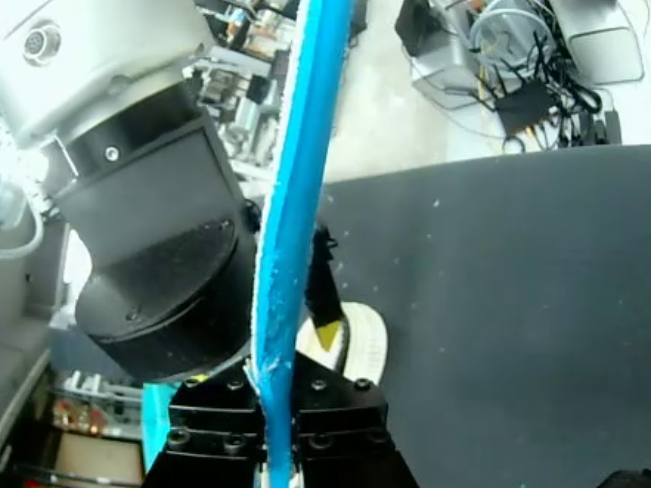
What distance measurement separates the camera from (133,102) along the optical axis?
8.1 centimetres

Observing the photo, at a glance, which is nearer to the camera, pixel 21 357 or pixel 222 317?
pixel 222 317

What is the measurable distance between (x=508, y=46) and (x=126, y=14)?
1.051 m

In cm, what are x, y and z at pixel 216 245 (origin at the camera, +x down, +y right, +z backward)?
(0.1, -3.6, -10.0)

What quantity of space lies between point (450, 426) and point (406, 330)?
0.305 ft

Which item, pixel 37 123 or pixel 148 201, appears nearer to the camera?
pixel 37 123

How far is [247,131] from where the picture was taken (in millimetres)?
3044

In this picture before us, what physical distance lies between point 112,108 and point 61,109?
0.019m

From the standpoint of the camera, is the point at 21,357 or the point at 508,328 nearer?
the point at 508,328

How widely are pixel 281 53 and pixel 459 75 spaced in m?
1.372

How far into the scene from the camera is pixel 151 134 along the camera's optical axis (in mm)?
91

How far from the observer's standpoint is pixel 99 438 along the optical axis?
267.1 centimetres

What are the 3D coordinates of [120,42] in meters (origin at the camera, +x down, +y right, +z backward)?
(-0.060, -0.056, -0.061)

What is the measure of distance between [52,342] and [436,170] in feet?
7.002

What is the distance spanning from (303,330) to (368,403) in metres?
0.226

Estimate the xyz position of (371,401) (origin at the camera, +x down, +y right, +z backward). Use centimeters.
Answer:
(4.4, 1.4, -7.9)

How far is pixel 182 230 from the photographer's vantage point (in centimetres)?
10.9

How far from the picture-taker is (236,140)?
3184 mm

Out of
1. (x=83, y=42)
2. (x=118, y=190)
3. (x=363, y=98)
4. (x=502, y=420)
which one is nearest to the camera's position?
(x=83, y=42)

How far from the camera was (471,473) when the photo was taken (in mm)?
161

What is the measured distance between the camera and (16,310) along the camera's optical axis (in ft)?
9.233

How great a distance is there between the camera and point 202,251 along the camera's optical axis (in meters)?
0.099

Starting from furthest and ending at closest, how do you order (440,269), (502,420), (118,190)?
(440,269) > (502,420) > (118,190)
